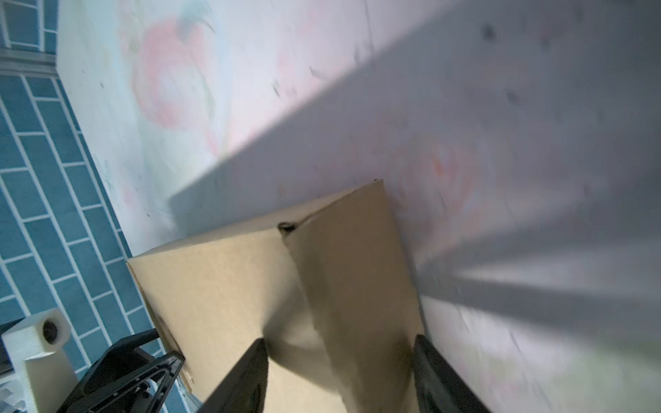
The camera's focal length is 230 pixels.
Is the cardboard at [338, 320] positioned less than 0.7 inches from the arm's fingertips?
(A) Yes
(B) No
B
